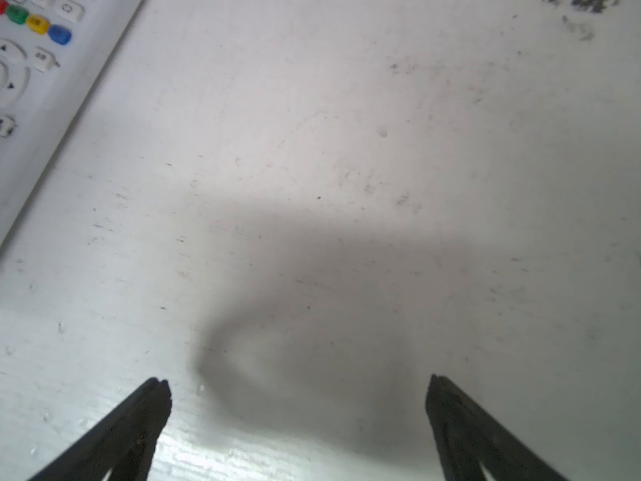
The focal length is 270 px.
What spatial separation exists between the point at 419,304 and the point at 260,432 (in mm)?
80

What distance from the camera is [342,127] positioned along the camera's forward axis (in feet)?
0.383

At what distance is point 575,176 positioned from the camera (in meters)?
0.119

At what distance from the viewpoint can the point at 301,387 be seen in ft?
0.356

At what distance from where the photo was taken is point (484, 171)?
11.8 centimetres

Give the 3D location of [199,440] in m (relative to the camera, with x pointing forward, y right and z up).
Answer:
(0.105, -0.049, -0.075)

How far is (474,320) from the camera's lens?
11.3 cm

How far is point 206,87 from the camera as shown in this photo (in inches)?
4.56

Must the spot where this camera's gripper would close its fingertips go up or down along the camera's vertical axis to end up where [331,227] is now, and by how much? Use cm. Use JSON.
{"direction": "up", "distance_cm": 5.4}

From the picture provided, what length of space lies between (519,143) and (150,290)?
16.5cm

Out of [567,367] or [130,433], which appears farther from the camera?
[567,367]

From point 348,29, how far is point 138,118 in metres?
0.102

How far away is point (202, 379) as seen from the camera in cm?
10.7

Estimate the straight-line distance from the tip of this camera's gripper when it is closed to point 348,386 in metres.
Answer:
0.025

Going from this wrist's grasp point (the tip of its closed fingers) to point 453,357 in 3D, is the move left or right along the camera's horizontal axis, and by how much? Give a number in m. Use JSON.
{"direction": "right", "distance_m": 0.061}

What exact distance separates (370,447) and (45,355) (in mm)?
137

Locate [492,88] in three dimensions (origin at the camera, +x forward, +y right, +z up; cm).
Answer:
(12.1, 7.3, 6.1)

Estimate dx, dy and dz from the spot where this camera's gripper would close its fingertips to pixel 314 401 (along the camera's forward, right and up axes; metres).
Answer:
(0.014, 0.006, -0.011)

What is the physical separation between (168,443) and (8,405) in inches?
2.71

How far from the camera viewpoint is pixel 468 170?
0.118m

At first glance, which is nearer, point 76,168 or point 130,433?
point 130,433

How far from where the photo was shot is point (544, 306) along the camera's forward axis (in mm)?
114

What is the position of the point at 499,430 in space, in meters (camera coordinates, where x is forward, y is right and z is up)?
(0.074, 0.045, -0.046)

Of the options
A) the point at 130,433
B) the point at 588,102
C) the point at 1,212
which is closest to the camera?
the point at 130,433

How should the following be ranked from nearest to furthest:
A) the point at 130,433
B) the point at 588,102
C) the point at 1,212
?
the point at 130,433 < the point at 1,212 < the point at 588,102
